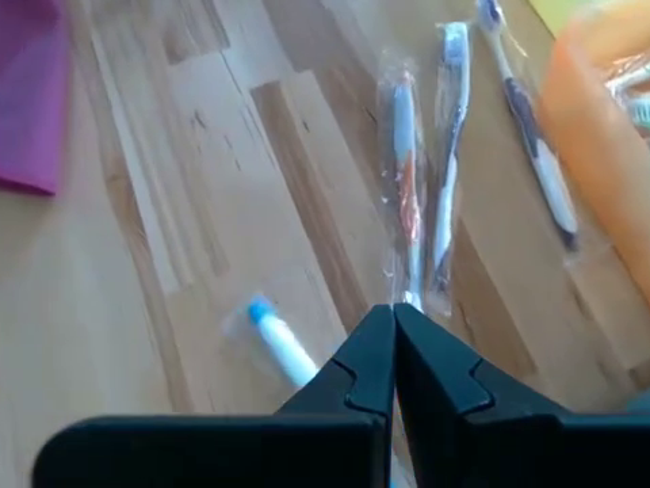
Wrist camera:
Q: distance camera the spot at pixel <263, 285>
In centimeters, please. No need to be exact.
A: About 25 centimeters
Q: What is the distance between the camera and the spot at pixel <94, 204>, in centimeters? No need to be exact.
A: About 27 centimeters
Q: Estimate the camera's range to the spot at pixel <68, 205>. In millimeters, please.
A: About 275 millimeters
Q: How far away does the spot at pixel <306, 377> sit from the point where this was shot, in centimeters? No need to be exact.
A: About 23 centimeters
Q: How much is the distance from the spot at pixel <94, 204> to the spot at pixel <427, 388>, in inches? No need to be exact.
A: About 10 inches
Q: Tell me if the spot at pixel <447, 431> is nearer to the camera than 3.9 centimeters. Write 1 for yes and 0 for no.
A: 0
